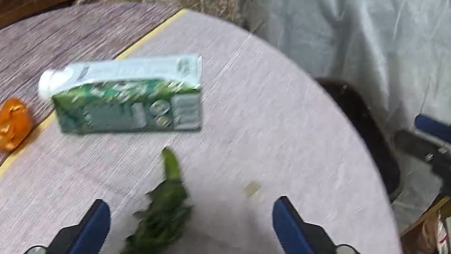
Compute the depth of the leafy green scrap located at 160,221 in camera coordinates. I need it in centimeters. 14 cm
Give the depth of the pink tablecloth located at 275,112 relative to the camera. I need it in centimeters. 22 cm
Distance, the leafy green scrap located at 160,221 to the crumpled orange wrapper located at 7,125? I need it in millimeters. 162 mm
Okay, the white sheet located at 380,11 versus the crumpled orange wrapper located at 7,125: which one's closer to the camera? The crumpled orange wrapper
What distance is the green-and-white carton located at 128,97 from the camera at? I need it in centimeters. 17 cm
